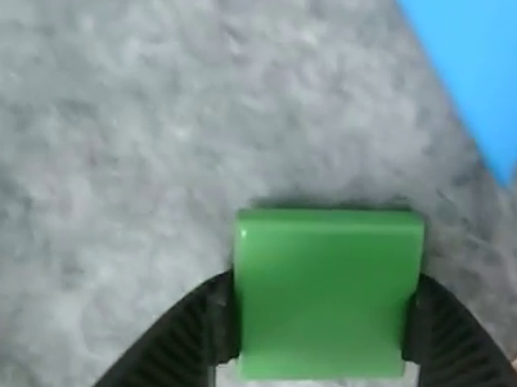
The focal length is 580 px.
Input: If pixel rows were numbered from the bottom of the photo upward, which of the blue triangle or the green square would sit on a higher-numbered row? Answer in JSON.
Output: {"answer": "the blue triangle"}
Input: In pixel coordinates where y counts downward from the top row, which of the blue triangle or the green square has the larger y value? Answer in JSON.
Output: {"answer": "the green square"}
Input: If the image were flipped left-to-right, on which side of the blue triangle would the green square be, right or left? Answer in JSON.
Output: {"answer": "right"}
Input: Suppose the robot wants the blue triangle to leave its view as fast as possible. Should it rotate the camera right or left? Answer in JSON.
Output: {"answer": "left"}
